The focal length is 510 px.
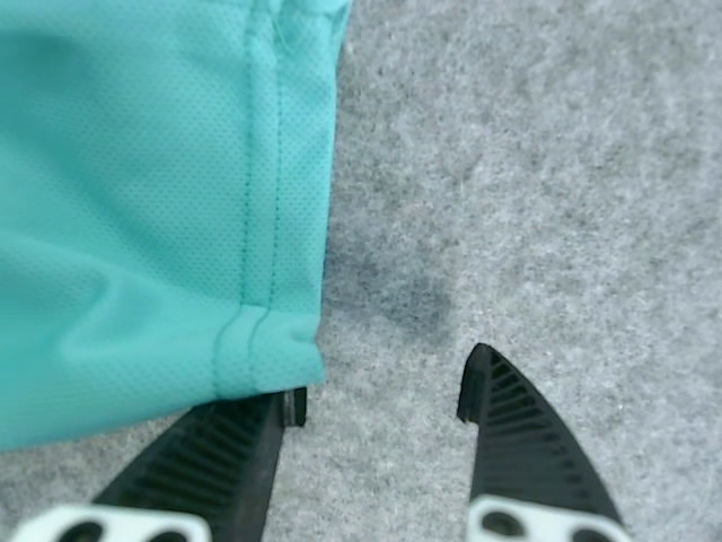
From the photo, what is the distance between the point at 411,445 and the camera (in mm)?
140

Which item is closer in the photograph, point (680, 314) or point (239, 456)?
point (239, 456)

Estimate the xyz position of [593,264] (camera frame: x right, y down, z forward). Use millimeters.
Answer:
(59, -2, 133)

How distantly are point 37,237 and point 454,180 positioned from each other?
10.0 centimetres

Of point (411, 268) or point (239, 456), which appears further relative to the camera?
point (411, 268)

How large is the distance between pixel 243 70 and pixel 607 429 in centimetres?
13.1

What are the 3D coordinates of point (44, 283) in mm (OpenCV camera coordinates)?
(-74, 3, 117)

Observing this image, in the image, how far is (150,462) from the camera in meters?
0.087

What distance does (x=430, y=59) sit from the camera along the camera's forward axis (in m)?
0.124

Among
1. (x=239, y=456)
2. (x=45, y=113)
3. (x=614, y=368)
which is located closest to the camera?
(x=239, y=456)

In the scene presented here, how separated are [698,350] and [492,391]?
70 millimetres

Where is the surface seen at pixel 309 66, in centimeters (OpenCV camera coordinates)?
(-1.3, -4.6, 11.4)

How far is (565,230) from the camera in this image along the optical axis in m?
0.131

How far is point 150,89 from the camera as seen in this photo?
112mm

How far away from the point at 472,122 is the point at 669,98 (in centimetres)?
5.0

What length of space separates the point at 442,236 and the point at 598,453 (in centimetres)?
7.5

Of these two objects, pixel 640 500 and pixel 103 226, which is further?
pixel 640 500

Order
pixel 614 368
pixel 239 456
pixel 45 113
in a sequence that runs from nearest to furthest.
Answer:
pixel 239 456 < pixel 45 113 < pixel 614 368

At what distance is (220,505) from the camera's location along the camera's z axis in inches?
3.20

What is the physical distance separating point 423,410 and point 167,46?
0.108m

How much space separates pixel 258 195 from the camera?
117 mm

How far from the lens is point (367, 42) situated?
12.3 cm

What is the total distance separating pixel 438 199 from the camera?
0.129 m
